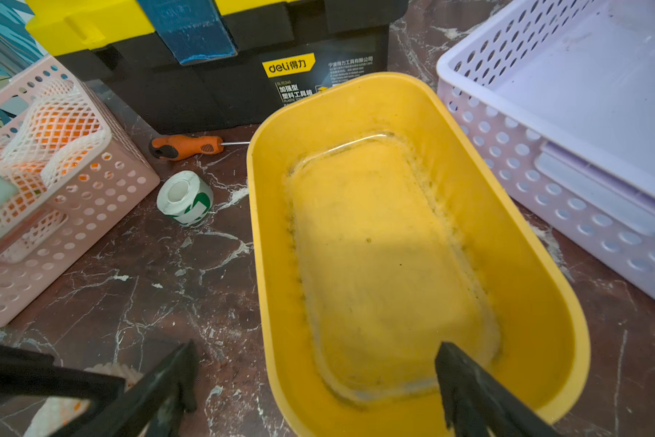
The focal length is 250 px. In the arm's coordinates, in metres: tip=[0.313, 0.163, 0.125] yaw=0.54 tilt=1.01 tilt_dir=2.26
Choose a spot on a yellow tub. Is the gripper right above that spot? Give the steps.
Yellow tub: at (378, 245)
Where the gripper would land: (349, 363)
Offset right in the image ≈ 0.033 m
Offset up in the image ≈ 0.085 m
Image right, in the arm's axes = (cos(yaw), sin(yaw)) = (cos(0.54), sin(0.54)) = (0.858, 0.514)
Image up, in the arm's axes = (-sin(yaw), cos(yaw)) = (-0.514, 0.858)
Move = offset right * image right + offset up * image up = 0.033 * (0.858, 0.514) + 0.085 * (-0.514, 0.858) = (-0.015, 0.090) m
Goal = tip + move = (0.313, 0.163) + (-0.015, 0.090) = (0.298, 0.253) m
Distance to move = sqrt((-0.015)^2 + 0.090^2) = 0.091 m
Lined up (within 0.02 m)? 0.091 >= 0.02, so no
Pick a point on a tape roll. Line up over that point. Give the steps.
Tape roll: at (183, 197)
Where the gripper would land: (349, 363)
Offset right in the image ≈ -0.168 m
Offset up in the image ≈ 0.146 m
Image right, in the arm's axes = (cos(yaw), sin(yaw)) = (cos(0.54), sin(0.54)) = (0.858, 0.514)
Image up, in the arm's axes = (-sin(yaw), cos(yaw)) = (-0.514, 0.858)
Move = offset right * image right + offset up * image up = -0.168 * (0.858, 0.514) + 0.146 * (-0.514, 0.858) = (-0.219, 0.039) m
Goal = tip + move = (0.313, 0.163) + (-0.219, 0.039) = (0.094, 0.202) m
Distance to move = sqrt((-0.219)^2 + 0.039^2) = 0.222 m
Already lined up (within 0.02 m)? 0.222 >= 0.02, so no
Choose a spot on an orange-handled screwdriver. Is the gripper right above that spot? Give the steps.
Orange-handled screwdriver: at (187, 147)
Where the gripper would land: (349, 363)
Offset right in the image ≈ -0.190 m
Offset up in the image ≈ 0.225 m
Image right, in the arm's axes = (cos(yaw), sin(yaw)) = (cos(0.54), sin(0.54)) = (0.858, 0.514)
Image up, in the arm's axes = (-sin(yaw), cos(yaw)) = (-0.514, 0.858)
Move = offset right * image right + offset up * image up = -0.190 * (0.858, 0.514) + 0.225 * (-0.514, 0.858) = (-0.279, 0.095) m
Goal = tip + move = (0.313, 0.163) + (-0.279, 0.095) = (0.034, 0.258) m
Distance to move = sqrt((-0.279)^2 + 0.095^2) = 0.295 m
Lined up (within 0.02 m)? 0.295 >= 0.02, so no
